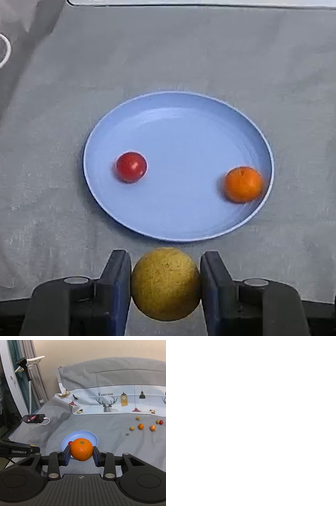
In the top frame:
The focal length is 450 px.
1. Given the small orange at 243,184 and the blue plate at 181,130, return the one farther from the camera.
The blue plate
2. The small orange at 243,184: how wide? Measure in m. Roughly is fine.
About 0.04 m
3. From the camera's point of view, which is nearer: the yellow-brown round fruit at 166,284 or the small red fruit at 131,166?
The yellow-brown round fruit
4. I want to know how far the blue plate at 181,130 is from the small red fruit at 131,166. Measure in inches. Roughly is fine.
About 3 in
